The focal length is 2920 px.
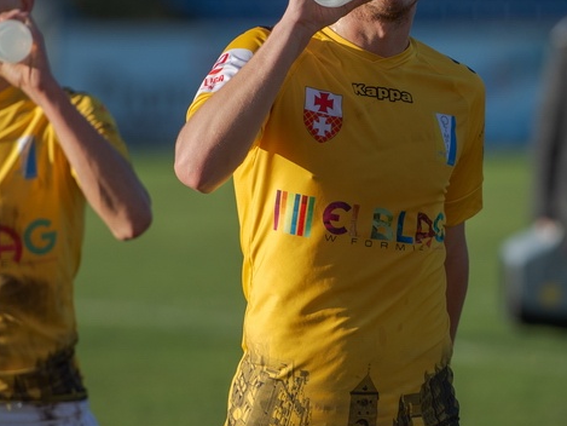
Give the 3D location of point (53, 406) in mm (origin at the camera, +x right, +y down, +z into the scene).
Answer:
(-611, 513, 7760)

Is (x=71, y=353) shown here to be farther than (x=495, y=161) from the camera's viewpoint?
No

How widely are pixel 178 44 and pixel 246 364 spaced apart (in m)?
45.5

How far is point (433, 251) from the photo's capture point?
21.5 feet

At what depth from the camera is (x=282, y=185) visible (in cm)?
633

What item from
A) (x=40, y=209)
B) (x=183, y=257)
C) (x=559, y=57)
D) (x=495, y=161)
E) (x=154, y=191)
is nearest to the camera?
(x=40, y=209)

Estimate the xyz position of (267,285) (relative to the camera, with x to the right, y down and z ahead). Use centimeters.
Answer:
(-3, 16, 639)

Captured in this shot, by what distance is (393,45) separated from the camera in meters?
6.58

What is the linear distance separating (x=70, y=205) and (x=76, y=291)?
17429 millimetres

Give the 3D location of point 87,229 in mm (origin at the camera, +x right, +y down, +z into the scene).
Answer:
(-2368, 197, 35241)

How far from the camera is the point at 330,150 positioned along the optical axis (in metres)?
6.31

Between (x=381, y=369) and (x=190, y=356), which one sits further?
(x=190, y=356)

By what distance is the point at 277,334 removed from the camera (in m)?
6.34

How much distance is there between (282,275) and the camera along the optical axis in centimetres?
634

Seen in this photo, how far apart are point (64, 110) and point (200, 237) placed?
1028 inches

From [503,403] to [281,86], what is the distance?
11415mm

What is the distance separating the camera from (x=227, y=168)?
5.84 metres

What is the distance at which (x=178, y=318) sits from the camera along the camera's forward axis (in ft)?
76.0

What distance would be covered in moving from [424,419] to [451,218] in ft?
2.69

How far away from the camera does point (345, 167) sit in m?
6.31

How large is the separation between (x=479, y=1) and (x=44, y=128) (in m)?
61.2

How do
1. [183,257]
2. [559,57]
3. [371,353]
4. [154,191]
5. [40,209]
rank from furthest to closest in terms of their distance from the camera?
[154,191] > [183,257] > [559,57] > [40,209] > [371,353]

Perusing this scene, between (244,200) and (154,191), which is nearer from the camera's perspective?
(244,200)
